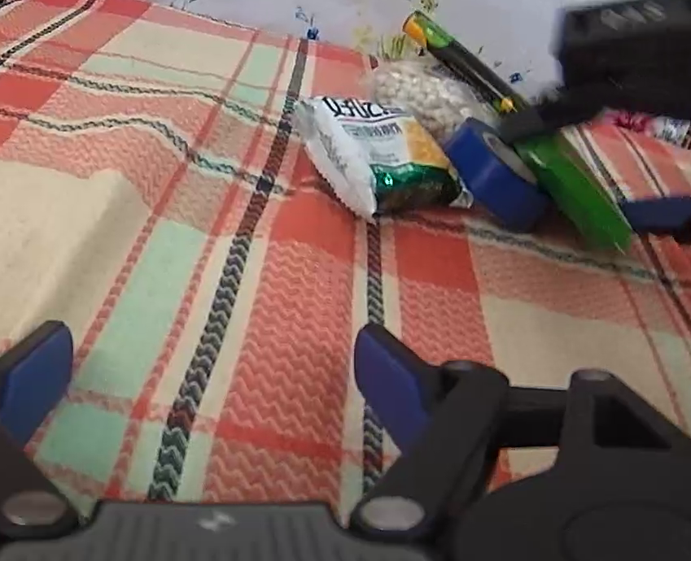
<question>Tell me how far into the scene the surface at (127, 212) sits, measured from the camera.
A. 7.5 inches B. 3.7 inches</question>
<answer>A</answer>
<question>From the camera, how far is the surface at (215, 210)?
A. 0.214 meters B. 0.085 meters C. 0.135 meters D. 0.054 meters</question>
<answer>A</answer>
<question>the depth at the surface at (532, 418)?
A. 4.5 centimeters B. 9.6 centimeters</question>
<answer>B</answer>
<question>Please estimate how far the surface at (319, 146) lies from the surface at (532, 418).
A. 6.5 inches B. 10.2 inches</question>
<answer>A</answer>
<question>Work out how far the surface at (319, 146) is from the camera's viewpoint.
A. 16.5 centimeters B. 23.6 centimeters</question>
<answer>B</answer>
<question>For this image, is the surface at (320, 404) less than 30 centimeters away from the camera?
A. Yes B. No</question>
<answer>A</answer>
